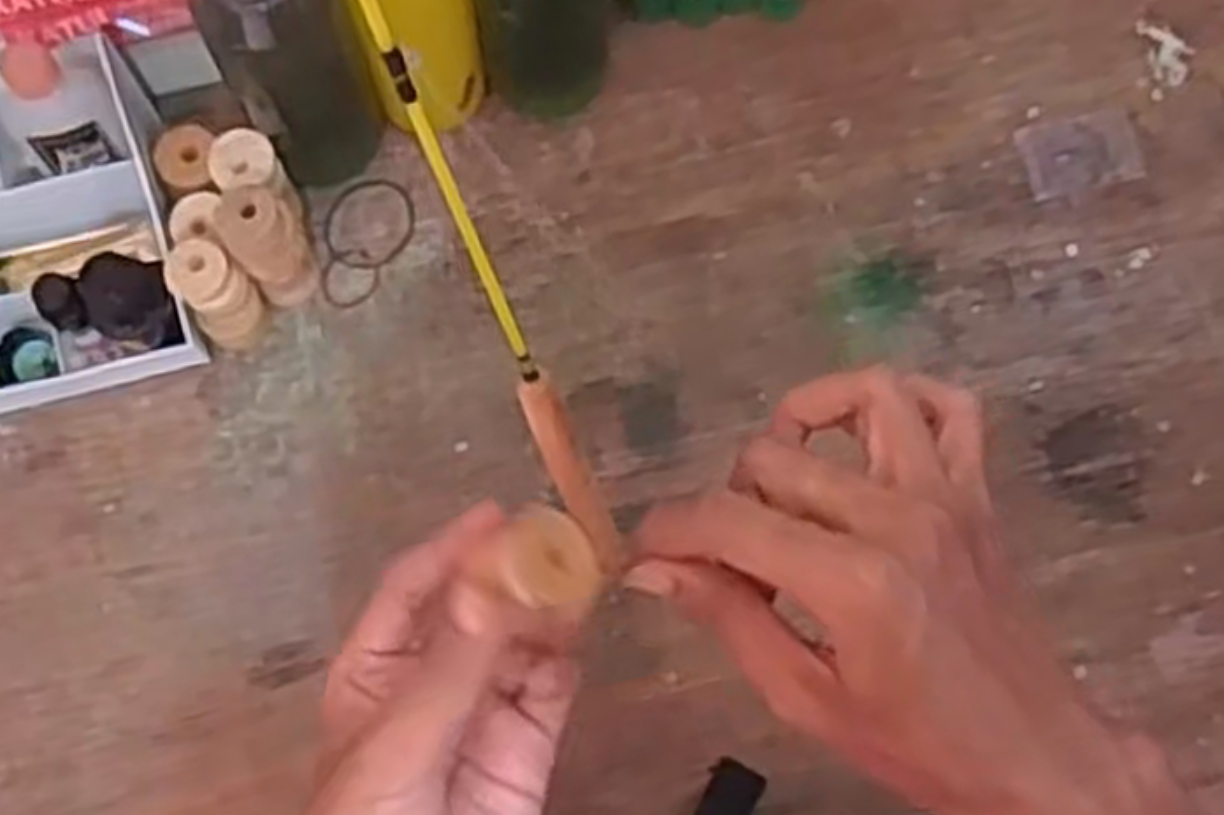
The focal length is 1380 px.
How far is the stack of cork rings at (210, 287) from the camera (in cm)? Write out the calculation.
Edges: (179, 240), (253, 345)
Actual span ≈ 6.4 cm
Span in pixels = sqrt((253 - 179)^2 + (345 - 240)^2) = 128 px
Depth = focal length * actual span / span in pixels = 1380 * 6.4 / 128 = 69.0 cm
